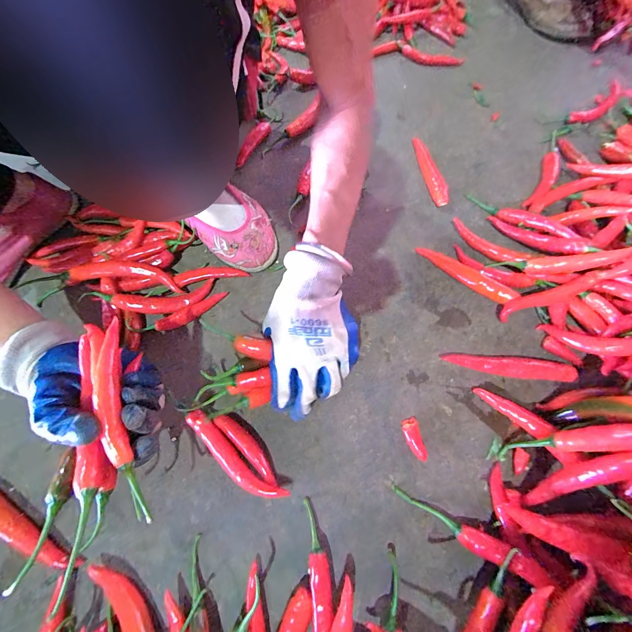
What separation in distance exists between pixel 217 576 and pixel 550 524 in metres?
0.305

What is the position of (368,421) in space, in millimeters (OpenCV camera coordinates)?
(58, 117, 337)

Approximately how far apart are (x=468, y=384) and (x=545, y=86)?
64.0 cm

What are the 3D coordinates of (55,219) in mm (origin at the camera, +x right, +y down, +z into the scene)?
(-371, -137, 431)

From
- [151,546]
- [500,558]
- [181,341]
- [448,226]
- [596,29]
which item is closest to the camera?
[500,558]

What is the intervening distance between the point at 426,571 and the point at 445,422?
138mm

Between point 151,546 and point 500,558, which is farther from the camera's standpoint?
point 151,546

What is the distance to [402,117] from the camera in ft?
1.776

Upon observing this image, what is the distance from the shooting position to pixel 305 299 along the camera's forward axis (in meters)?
0.290

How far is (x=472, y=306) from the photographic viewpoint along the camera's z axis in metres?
0.392

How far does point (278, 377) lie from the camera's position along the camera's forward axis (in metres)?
0.284

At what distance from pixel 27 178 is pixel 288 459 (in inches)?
19.53

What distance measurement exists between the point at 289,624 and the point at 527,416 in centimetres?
30.1

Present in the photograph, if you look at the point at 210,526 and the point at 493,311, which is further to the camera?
the point at 493,311

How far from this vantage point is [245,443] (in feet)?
1.053

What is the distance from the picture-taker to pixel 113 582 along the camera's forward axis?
0.275 meters

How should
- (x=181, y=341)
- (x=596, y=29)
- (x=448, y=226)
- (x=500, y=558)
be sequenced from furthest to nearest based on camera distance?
1. (x=596, y=29)
2. (x=448, y=226)
3. (x=181, y=341)
4. (x=500, y=558)

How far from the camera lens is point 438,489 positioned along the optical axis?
1.012ft

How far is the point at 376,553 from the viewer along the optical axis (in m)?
0.291

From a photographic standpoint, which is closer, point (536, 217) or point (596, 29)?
point (536, 217)

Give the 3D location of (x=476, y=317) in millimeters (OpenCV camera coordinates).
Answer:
(204, 2, 386)

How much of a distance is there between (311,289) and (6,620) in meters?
0.408

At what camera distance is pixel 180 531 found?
0.983 feet
